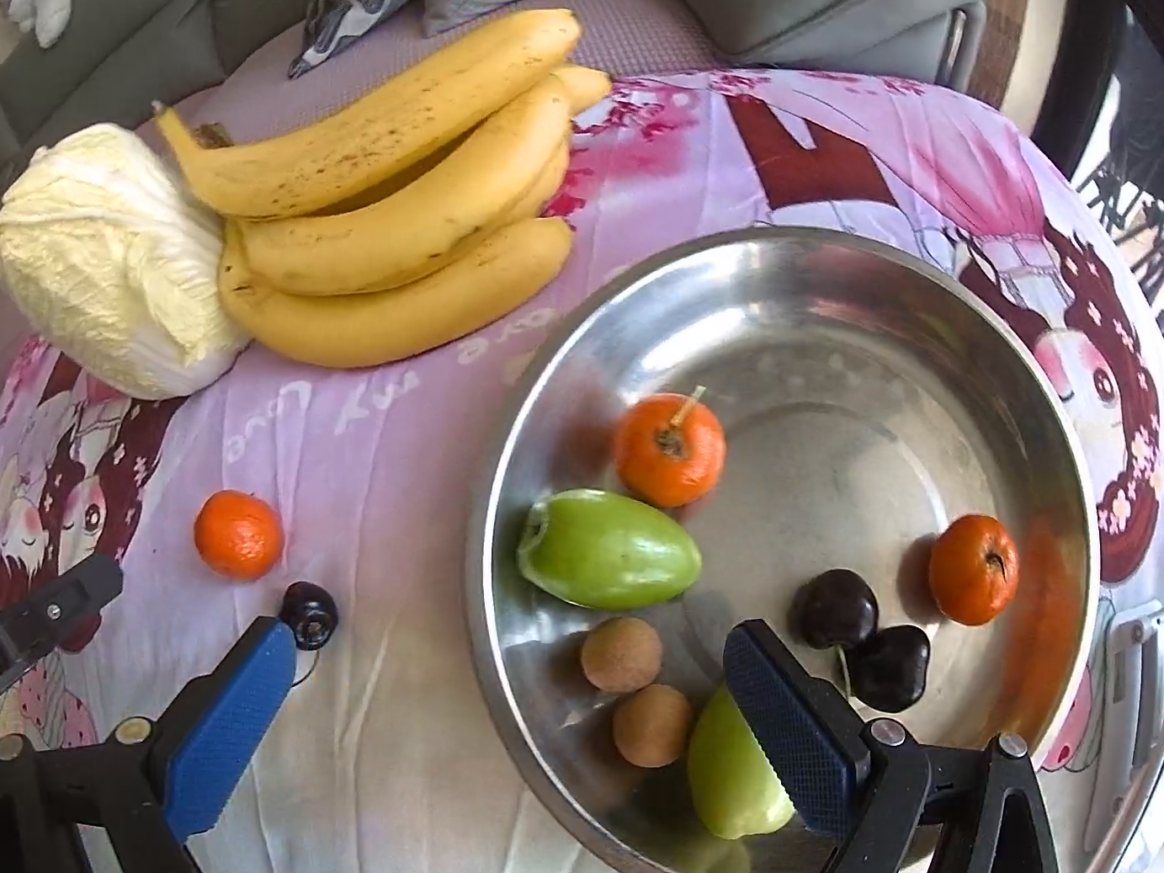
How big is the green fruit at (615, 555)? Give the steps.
Real span ≈ 5.5 cm
Edges: (525, 526), (695, 581)
Span in pixels = sqrt((695 - 525)^2 + (581 - 526)^2) = 179 px
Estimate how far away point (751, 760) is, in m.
0.112
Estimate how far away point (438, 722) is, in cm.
16.7
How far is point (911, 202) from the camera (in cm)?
17.8
